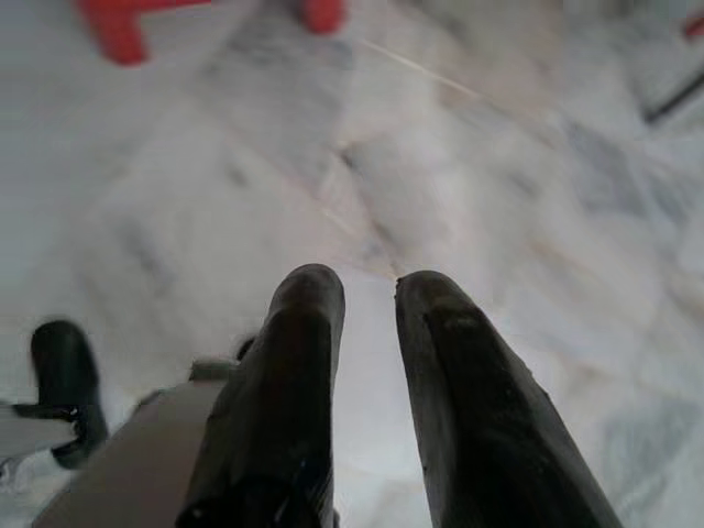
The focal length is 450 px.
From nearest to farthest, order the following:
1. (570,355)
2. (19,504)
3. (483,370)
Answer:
(483,370) → (19,504) → (570,355)

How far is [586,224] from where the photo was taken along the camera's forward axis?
76.7cm

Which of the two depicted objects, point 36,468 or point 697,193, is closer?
point 36,468

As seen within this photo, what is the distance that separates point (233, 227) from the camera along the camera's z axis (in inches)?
26.07

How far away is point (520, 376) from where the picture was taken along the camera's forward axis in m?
0.062

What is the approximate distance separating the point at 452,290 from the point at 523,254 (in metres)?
0.694

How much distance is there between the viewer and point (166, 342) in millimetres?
643

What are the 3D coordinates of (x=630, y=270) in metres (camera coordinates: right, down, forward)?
(0.496, 0.025, 0.781)

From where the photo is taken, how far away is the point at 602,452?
0.741 metres

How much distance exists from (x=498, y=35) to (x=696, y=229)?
0.504 meters

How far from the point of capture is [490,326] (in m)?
0.073

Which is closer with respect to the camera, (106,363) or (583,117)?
(106,363)

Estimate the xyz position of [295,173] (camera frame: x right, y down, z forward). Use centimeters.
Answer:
(-8.4, -12.5, 67.3)

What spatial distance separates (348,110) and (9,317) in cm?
56.7

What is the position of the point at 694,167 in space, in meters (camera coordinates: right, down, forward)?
(0.632, -0.161, 0.811)

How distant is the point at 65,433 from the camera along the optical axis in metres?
0.562

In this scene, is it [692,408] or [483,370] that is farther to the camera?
[692,408]

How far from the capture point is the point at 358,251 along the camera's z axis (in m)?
0.678

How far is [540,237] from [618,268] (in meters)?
0.169

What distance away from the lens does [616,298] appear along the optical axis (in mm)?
773

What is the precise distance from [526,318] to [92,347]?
66.0cm

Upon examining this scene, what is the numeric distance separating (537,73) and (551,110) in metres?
0.075

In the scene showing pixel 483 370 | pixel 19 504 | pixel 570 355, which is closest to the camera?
pixel 483 370
